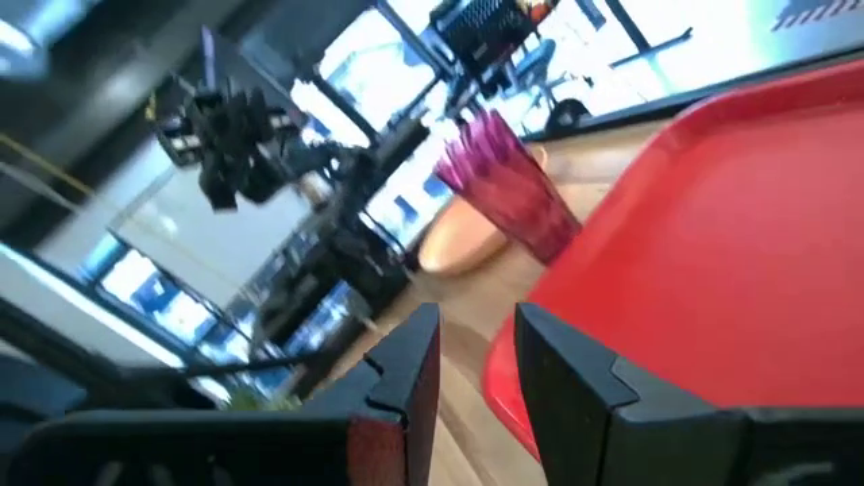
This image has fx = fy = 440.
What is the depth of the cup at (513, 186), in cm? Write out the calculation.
Actual size ≈ 7.5 cm
Endpoints: (483, 215), (538, 163)
Size in pixels = √((538 - 483)² + (215 - 163)²) = 76 px
Distance = focal length × actual size / size in pixels = 440 × 7.5 / 76 = 43.4 cm
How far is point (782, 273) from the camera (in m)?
0.27
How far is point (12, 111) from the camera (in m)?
2.73
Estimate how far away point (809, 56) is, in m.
0.35
